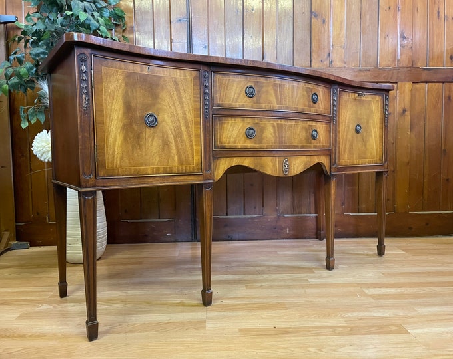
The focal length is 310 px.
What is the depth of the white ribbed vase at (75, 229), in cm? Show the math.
Endpoints: (76, 190), (76, 264)
True size: about 38.4 cm
Apparent size = 264 - 190 = 74 px
Depth = focal length * true size / apparent size = 310 * 38.4 / 74 = 160.9 cm
